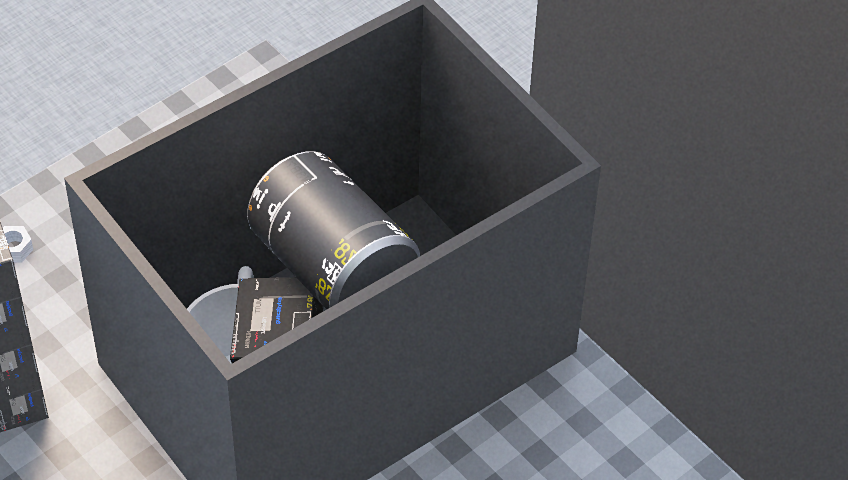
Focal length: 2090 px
Question: Please tell me the depth of the can at x=326, y=228 as seen from the camera.
1. 4.6 feet
2. 2.3 feet
Answer: 1. 4.6 feet

Question: Depth of the nut at x=20, y=237 from the viewer?
1. 21.9 feet
2. 2.7 feet
3. 10.8 feet
4. 5.4 feet
Answer: 4. 5.4 feet

Question: Distance of pixel x=537, y=438 from the lens?
1. 5.1 feet
2. 8.0 feet
Answer: 1. 5.1 feet

Question: What is the Euclidean distance between the can at x=326, y=228 and pixel x=252, y=282?
1. 0.3 feet
2. 0.2 feet
3. 0.1 feet
Answer: 1. 0.3 feet

Question: Find the depth of pixel x=416, y=181.
1. 5.4 feet
2. 3.7 feet
Answer: 1. 5.4 feet

Question: Tell me the distance from the viewpoint to pixel x=407, y=223.
1. 5.4 feet
2. 2.6 feet
Answer: 1. 5.4 feet

